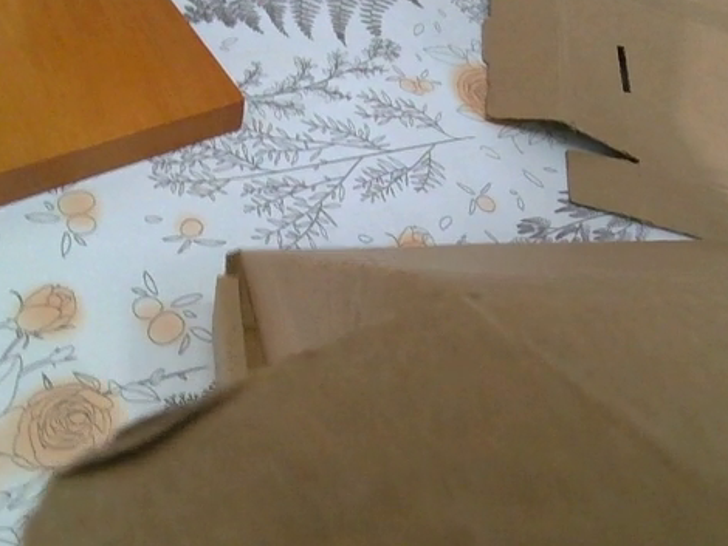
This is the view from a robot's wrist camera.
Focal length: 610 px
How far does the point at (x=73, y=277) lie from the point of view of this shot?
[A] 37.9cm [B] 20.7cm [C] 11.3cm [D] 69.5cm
[B]
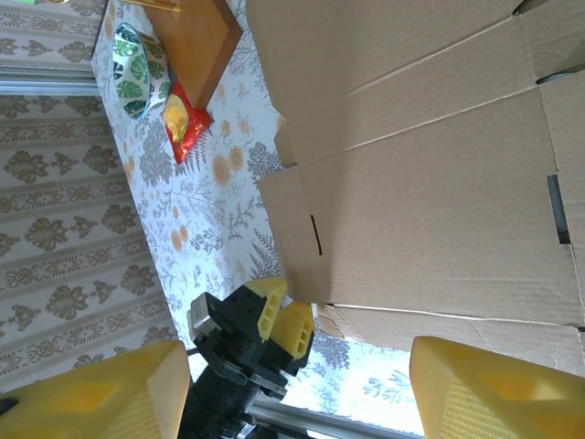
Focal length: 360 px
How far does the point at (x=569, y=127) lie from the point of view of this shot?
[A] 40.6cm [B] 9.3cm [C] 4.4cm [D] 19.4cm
[D]
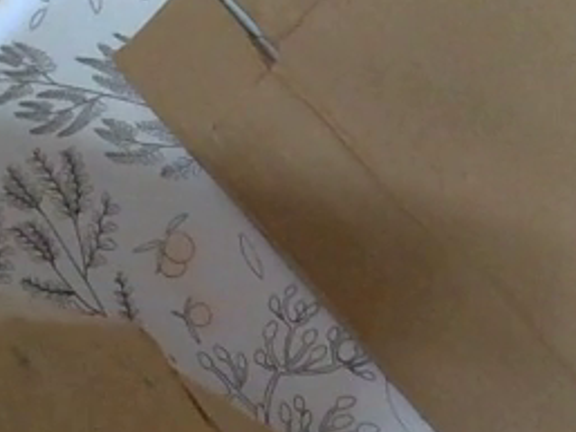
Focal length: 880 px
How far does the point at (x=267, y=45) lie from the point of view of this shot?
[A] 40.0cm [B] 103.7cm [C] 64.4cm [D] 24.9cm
[D]
